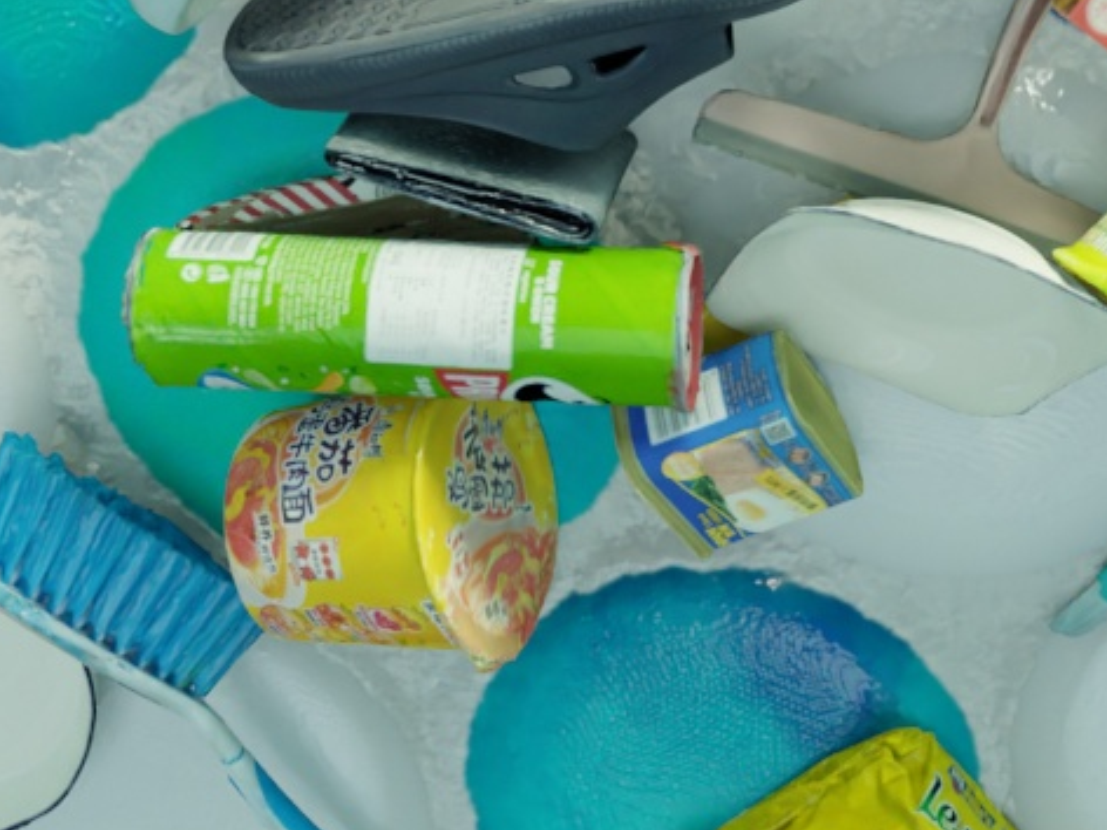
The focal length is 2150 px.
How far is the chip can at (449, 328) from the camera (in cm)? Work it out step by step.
Edge pixels: (126, 306), (702, 328)
Physical size across the line of sight ~ 24.5 cm
Size in pixels = sqrt((702 - 126)**2 + (328 - 306)**2) = 576 px
Distance = focal length * physical size / size in pixels = 2150 * 24.5 / 576 = 91.4 cm
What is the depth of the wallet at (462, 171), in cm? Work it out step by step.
Edge pixels: (327, 157), (625, 175)
Physical size across the line of sight ~ 12.9 cm
Size in pixels = sqrt((625 - 327)**2 + (175 - 157)**2) = 299 px
Distance = focal length * physical size / size in pixels = 2150 * 12.9 / 299 = 92.8 cm
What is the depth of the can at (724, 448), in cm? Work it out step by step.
Edge pixels: (636, 488), (835, 401)
Physical size across the line of sight ~ 9.9 cm
Size in pixels = sqrt((835 - 636)**2 + (488 - 401)**2) = 217 px
Distance = focal length * physical size / size in pixels = 2150 * 9.9 / 217 = 98.1 cm
